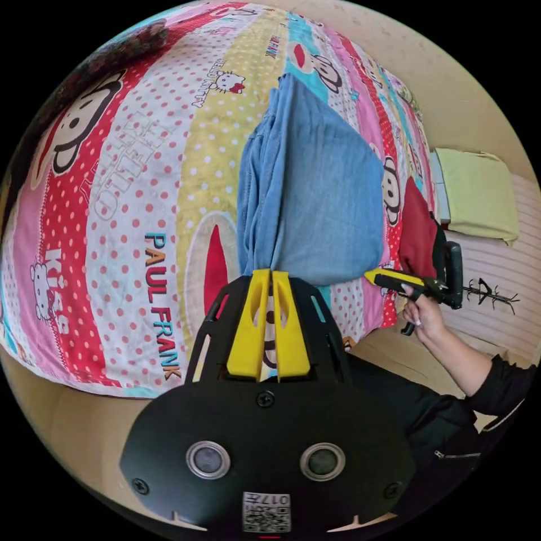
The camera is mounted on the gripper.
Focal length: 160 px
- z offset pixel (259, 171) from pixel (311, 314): 5.1 centimeters
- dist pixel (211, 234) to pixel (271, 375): 19.3 centimeters
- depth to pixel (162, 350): 13.1 centimeters
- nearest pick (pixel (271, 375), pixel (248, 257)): Pixel (248, 257)
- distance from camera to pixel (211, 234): 14.6 centimeters
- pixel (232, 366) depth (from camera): 6.2 centimeters
